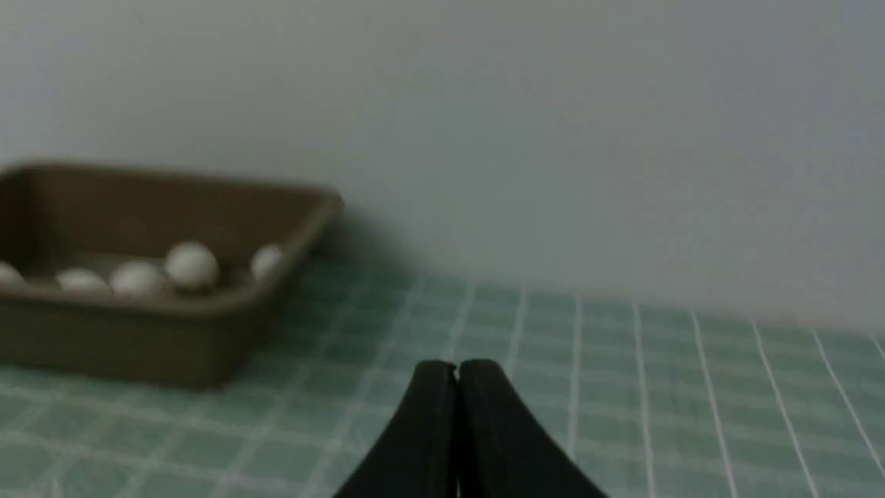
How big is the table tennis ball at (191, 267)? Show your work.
True size ~ 4.2 cm
Edges: (191, 241), (191, 290)
Size in the image = 290 - 241 = 49 px
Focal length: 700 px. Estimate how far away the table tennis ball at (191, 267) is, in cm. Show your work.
Distance = focal length * true size / size in the image = 700 * 4.2 / 49 = 60.0 cm
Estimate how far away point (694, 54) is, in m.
0.524
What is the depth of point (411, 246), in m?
0.644
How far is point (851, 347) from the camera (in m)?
0.590
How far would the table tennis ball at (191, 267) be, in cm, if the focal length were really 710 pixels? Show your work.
Distance = focal length * true size / size in the image = 710 * 4.2 / 49 = 60.9 cm
